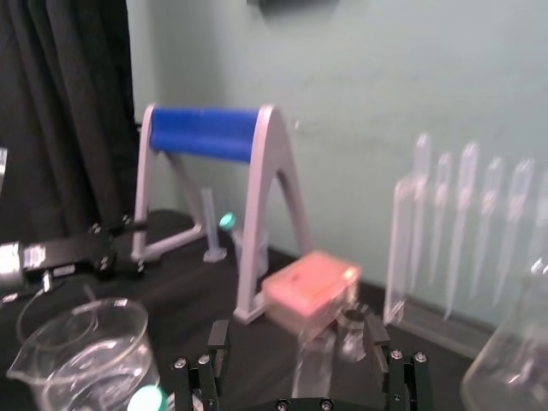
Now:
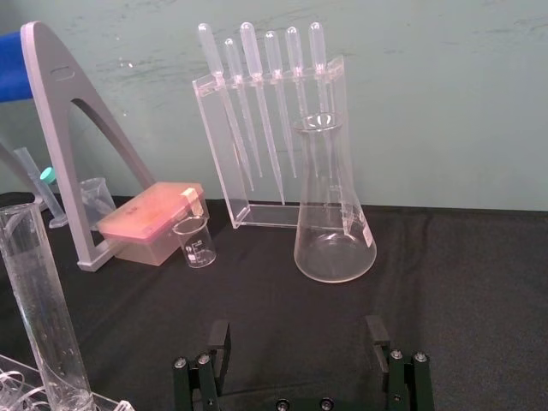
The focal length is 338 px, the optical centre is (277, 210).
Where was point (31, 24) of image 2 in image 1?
[268, 110]
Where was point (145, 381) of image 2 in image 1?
out of view
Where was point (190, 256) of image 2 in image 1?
[345, 348]
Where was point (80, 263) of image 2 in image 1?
[236, 312]
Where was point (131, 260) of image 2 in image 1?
[281, 324]
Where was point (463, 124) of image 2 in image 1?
out of view
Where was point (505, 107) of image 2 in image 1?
out of view
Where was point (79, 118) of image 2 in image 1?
hidden
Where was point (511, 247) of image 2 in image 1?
out of view
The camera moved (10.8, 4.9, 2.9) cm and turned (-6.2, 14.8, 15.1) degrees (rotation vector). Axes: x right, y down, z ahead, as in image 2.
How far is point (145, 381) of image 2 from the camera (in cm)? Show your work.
Match in image 1: out of view, so can't triangulate
Depth by eye ≈ 27.3 cm
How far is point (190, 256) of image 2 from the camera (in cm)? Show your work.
Match in image 1: (345, 348)
Lens distortion: small
Without the rotation = (345, 348) rotated by (6.2, -14.8, -15.1) degrees = (284, 294)
Shift in x = 284 − 190 = 94 px
Pixels from centre = 284 − 277 = 7 px
Depth = (focal length × move right − pixels from centre × move ahead) / shift = (338 × 10.8 − 7 × 2.9) / 94 = (3650.4 − 20.3) / 94 = 3630.1 / 94 = 38.6 cm
